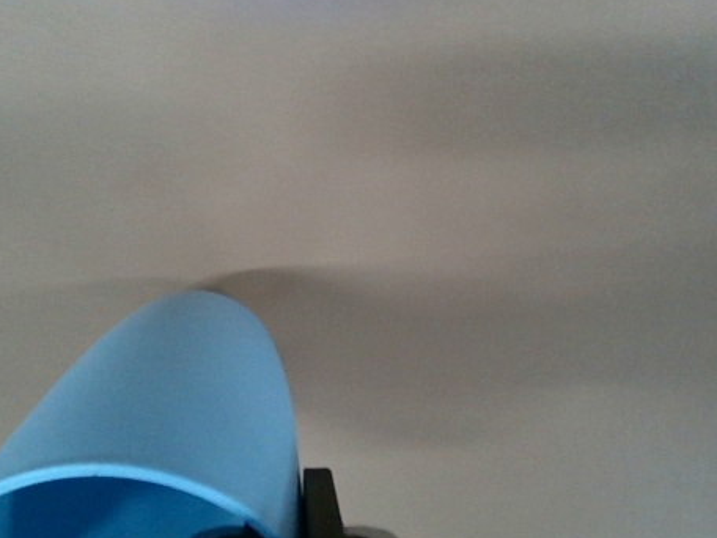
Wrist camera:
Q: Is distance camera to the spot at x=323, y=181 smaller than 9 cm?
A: No.
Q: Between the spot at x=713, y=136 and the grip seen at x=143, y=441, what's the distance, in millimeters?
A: About 202 mm.
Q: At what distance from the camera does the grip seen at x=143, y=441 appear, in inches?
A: About 4.5 in.
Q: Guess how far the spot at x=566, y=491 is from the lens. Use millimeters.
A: About 274 mm.
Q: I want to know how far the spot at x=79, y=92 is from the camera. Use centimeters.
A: About 20.1 cm.
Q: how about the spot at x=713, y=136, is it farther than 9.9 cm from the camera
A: Yes.
